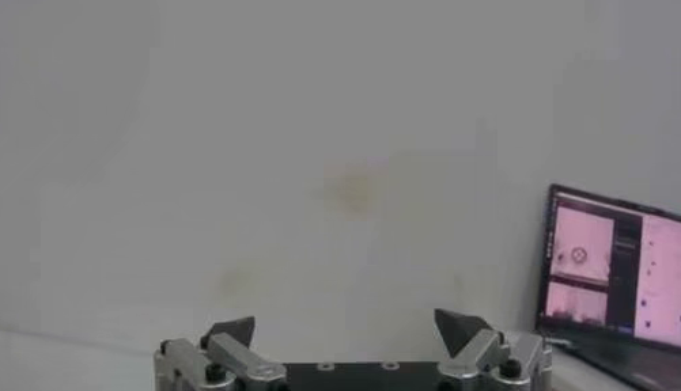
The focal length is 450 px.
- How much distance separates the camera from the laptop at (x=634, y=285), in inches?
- Looks like 31.4 inches.
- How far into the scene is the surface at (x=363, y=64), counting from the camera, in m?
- I'd say 0.741 metres.
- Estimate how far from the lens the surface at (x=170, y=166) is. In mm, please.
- Close to 689 millimetres.
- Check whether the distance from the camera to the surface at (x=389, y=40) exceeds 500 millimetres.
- Yep
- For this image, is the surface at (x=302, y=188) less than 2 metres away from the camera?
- Yep
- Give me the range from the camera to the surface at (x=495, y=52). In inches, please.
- Looks like 31.0 inches.
